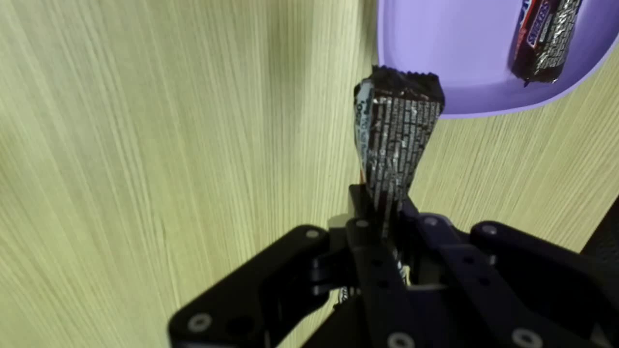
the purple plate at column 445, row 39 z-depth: 27.7 cm
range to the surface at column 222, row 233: 37.0 cm
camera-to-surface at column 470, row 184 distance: 37.0 cm
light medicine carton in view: no
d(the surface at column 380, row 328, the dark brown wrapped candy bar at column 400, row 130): 7.6 cm
